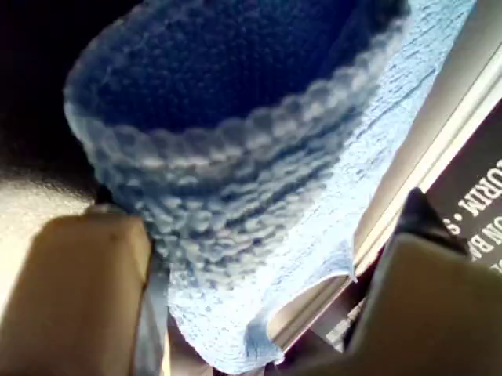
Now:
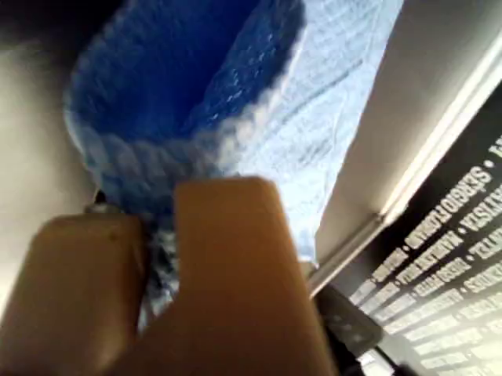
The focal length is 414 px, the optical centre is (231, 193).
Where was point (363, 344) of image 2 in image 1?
out of view
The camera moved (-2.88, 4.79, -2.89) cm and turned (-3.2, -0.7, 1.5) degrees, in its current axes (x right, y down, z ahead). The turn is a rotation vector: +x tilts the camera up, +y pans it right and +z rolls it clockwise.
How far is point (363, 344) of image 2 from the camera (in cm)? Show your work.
Same point in image 1: out of view, so can't triangulate
Estimated depth: about 132.1 cm
